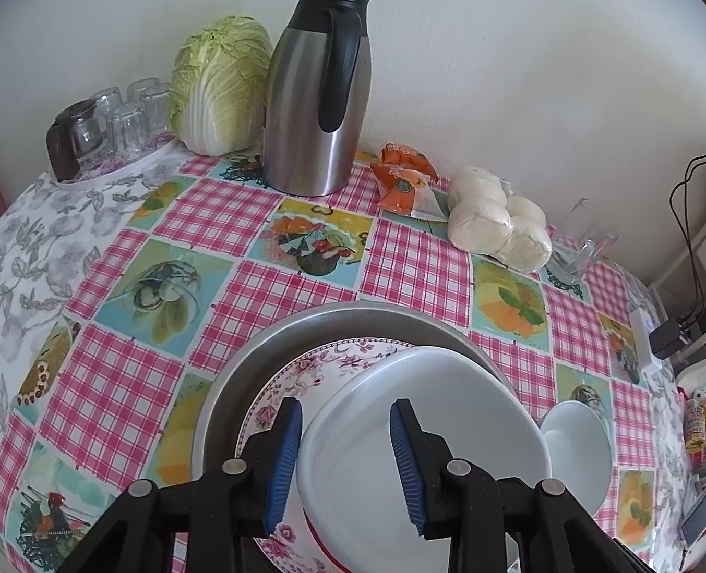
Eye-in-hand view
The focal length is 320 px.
**Could you estimate how far the spot at pixel x=298, y=210 is from the camera? Answer in cm.**
38 centimetres.

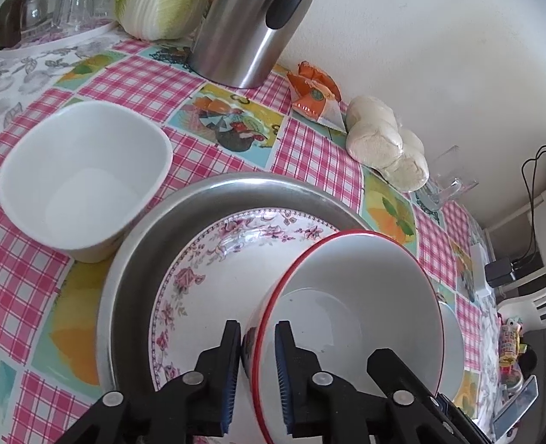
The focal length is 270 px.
**Could you estimate how far the spot at pixel x=423, y=217 is from the camera? Answer in cm.**
41 centimetres.

